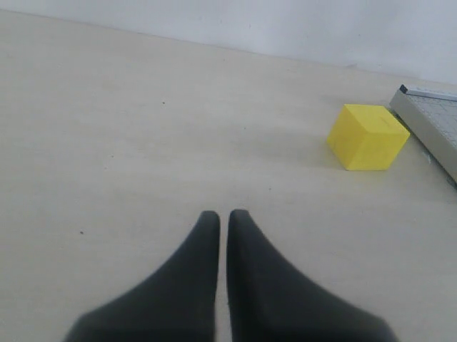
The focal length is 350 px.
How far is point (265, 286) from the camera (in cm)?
7.0
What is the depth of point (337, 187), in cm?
40.8
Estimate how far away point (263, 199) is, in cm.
36.8
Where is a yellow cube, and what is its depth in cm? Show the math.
Pixel: (367, 138)
Edges: (337, 120), (395, 157)
Size in pixels = sqrt((395 - 337)**2 + (157 - 120)**2) = 69 px
Physical size ~ 8.3 cm
Distance from the camera = focal length * physical size / size in pixels = 350 * 8.3 / 69 = 42.1 cm
